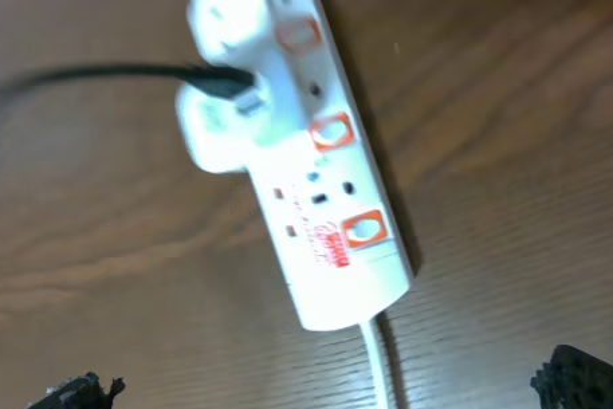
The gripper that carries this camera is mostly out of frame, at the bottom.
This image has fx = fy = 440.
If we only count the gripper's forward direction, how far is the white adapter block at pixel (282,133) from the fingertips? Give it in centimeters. 13.8 cm
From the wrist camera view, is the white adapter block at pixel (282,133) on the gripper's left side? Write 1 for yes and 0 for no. 1
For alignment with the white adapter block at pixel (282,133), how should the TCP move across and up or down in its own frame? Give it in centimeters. 1.4 cm to the left, 3.1 cm up
